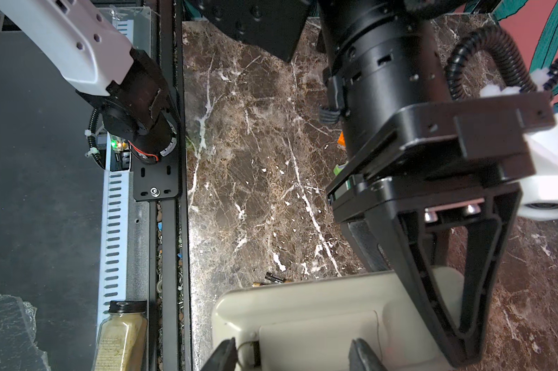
> To set a cup at the far right of the pair in the image, next to which object should it go, the spice jar at pixel (x=119, y=350) or the remote control at pixel (x=321, y=316)?
the remote control
> Quick one, camera's view: which side of the spice jar at pixel (x=119, y=350) is farther from the gripper, right or left?
left
